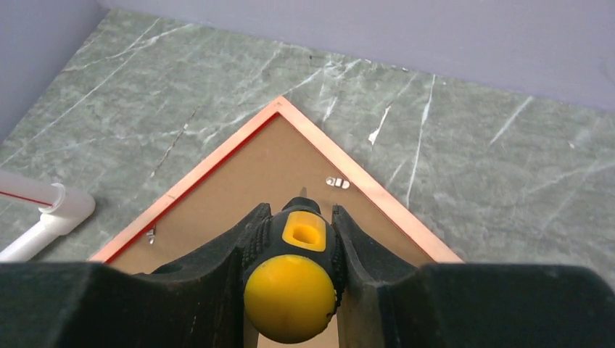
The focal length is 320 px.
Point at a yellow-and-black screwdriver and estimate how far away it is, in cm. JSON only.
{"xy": [293, 264], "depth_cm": 8.8}
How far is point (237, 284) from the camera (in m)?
0.09
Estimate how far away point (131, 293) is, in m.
0.04
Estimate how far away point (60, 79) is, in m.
0.48
